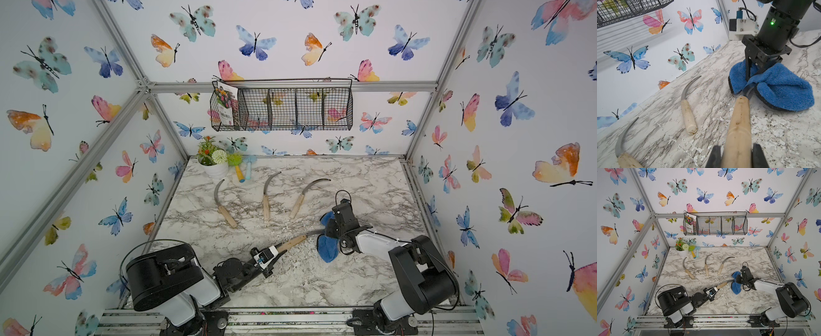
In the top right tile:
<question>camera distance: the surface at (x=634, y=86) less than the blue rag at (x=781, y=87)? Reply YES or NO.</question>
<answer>NO</answer>
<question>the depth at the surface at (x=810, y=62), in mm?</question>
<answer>283 mm</answer>
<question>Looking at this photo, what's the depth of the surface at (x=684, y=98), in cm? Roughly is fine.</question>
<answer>40 cm</answer>
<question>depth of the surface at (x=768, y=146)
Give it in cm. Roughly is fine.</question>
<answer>18 cm</answer>
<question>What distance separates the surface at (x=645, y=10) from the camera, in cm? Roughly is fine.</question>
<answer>51 cm</answer>
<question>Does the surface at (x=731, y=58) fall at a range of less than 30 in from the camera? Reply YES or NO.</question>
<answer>YES</answer>
